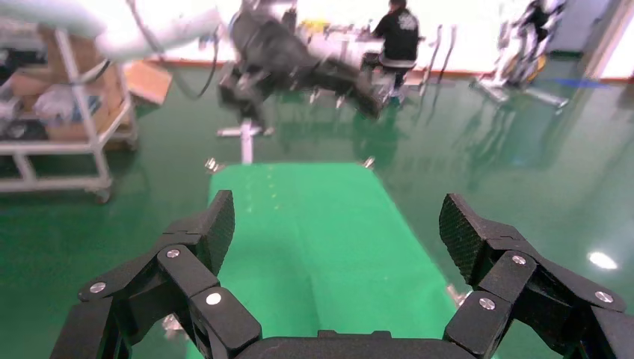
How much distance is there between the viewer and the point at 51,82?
1.28m

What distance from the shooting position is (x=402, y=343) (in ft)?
0.24

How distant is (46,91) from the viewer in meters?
1.30

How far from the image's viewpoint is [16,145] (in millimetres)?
1377
